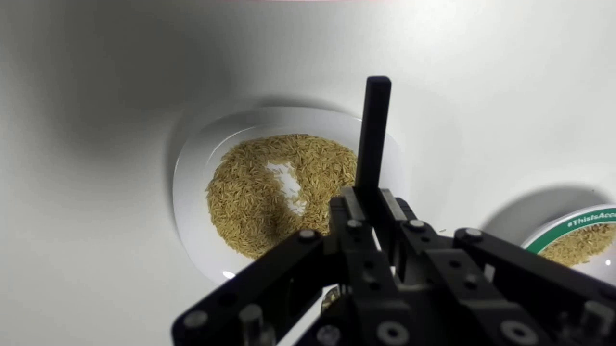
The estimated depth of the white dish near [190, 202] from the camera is 323 millimetres.
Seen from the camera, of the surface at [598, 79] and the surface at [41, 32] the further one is the surface at [598, 79].
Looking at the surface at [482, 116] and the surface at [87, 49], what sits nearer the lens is the surface at [87, 49].
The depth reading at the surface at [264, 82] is 299 millimetres.
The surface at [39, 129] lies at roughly 307 millimetres from the camera.
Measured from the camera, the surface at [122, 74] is 289 millimetres away.
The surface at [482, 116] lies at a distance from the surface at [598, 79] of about 104 millimetres.
